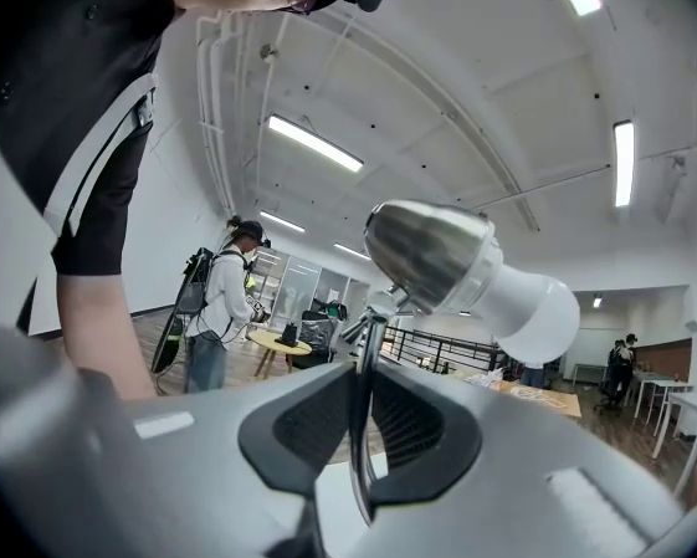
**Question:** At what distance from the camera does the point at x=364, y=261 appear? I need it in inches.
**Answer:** Around 244.0 in.

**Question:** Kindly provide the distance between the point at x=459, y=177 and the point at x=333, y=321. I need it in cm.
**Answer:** Around 306.4 cm.

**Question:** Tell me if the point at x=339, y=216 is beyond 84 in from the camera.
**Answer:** Yes.

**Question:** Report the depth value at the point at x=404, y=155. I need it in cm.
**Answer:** Around 254.5 cm.

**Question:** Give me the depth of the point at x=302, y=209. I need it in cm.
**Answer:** Around 541.8 cm.

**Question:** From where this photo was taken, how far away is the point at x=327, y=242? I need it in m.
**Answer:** Around 5.992 m.

